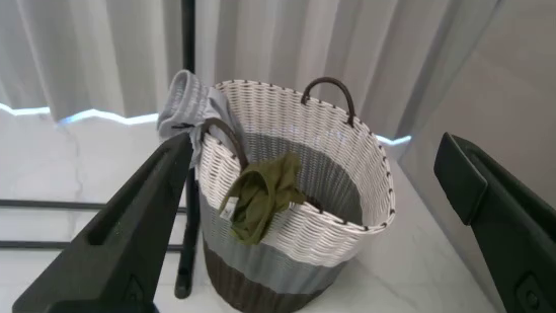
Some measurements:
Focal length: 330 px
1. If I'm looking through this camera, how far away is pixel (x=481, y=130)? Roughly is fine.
1.1 meters or so.
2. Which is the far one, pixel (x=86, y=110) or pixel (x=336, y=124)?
That's pixel (x=86, y=110).
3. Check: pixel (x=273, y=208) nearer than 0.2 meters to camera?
no
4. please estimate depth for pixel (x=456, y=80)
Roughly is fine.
Somewhere near 1.2 meters.
